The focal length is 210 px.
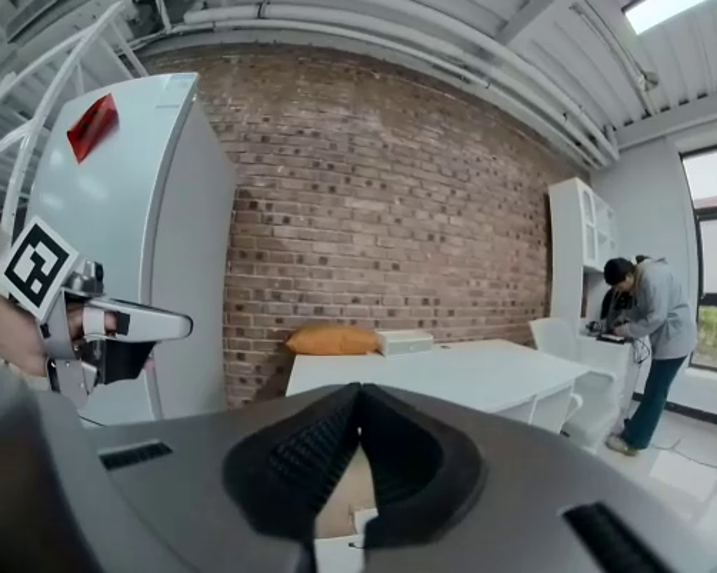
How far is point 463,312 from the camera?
3.858ft

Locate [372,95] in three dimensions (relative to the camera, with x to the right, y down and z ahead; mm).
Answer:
(73, -1118, 999)

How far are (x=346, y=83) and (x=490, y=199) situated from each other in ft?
3.753

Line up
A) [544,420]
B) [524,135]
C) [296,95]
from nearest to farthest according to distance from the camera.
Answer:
[544,420] → [296,95] → [524,135]

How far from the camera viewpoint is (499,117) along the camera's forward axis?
4.022 ft

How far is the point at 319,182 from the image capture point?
3.162ft

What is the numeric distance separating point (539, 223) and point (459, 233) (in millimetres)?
858

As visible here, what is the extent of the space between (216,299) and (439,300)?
3.490 ft

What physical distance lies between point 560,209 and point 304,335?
6.320ft

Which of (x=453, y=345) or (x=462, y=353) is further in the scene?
(x=453, y=345)

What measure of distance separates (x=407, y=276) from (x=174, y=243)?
0.960 meters

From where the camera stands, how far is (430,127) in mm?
1087

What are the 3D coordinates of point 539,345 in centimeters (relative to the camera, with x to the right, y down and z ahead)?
(101.2, 33.9, 97.7)

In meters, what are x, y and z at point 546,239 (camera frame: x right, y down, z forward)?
(1.491, -0.365, 1.356)

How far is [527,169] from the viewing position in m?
1.296

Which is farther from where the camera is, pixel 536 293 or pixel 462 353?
pixel 536 293

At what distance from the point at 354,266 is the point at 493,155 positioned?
4.191ft

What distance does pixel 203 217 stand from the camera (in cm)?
56.7

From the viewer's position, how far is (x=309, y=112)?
3.048 ft

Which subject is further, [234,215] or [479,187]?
[479,187]

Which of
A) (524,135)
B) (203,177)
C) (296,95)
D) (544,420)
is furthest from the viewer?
(524,135)

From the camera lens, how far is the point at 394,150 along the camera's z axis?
3.419 ft

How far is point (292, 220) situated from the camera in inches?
37.20
